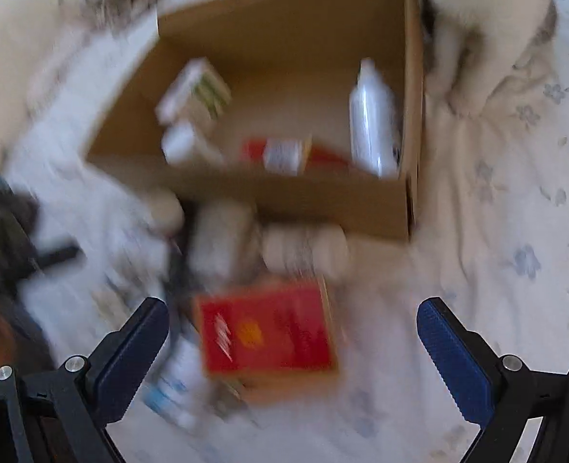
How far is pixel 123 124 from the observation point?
0.267 meters

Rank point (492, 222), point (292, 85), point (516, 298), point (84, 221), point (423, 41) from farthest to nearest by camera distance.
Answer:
1. point (84, 221)
2. point (292, 85)
3. point (423, 41)
4. point (492, 222)
5. point (516, 298)

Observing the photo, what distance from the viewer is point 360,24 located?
0.680ft

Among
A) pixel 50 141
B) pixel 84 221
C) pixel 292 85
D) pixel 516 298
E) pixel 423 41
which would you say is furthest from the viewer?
pixel 50 141

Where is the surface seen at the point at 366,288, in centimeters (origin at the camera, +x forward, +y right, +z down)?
(19.2, 5.4, 3.8)

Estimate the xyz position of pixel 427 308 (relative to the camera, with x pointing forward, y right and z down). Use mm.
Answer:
(98, 52, 29)

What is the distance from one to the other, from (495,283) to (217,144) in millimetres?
283

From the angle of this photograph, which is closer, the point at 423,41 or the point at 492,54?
the point at 492,54

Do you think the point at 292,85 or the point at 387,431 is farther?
the point at 292,85

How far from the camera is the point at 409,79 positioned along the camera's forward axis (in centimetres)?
12.0

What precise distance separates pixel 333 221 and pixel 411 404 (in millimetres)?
129

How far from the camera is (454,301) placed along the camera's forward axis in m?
0.163

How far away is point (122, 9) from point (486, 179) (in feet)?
3.988

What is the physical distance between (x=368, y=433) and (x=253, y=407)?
84mm

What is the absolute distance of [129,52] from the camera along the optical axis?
557 millimetres

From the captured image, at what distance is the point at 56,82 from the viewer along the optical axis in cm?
88.0

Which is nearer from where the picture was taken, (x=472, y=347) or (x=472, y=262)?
(x=472, y=347)

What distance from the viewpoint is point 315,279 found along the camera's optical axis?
0.529 ft

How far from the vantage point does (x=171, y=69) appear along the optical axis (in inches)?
11.89

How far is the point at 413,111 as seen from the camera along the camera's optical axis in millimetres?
117

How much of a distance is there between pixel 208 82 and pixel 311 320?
0.266m

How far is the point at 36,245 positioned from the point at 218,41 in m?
0.477

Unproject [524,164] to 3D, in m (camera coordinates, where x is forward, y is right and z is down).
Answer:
(0.164, 0.179, -0.046)
